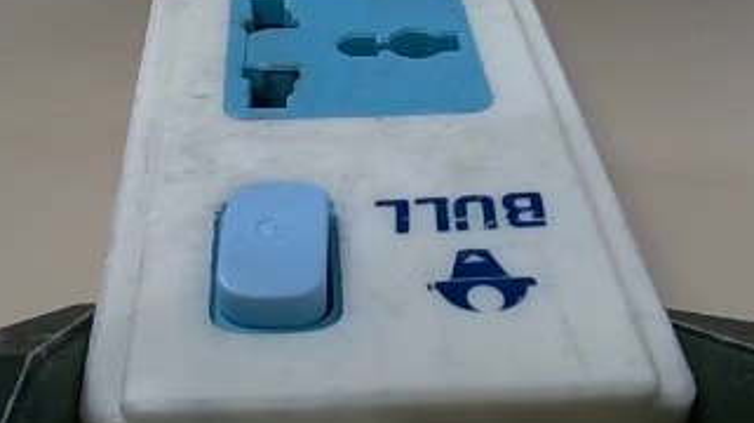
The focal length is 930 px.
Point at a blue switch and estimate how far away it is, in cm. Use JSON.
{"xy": [271, 259], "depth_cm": 8.4}
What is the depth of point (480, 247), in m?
0.089
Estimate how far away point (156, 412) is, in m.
0.077
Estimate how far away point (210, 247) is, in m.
0.090
